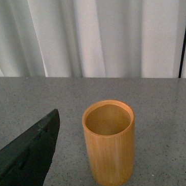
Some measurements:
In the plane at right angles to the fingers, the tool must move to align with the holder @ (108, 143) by 0.028 meters left and 0.160 meters down.
